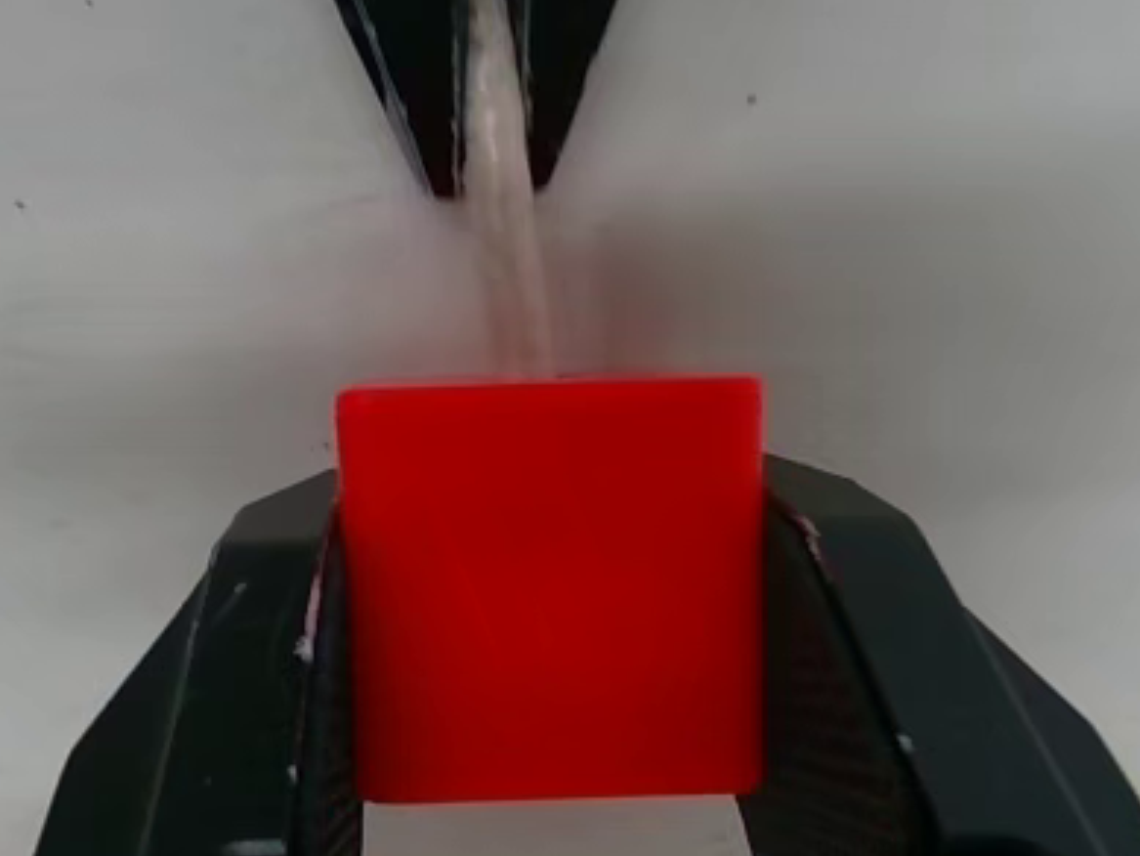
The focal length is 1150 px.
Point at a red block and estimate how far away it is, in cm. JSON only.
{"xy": [549, 537], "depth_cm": 7.8}
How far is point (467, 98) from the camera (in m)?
0.091
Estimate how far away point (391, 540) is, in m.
0.079
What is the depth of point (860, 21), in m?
0.097
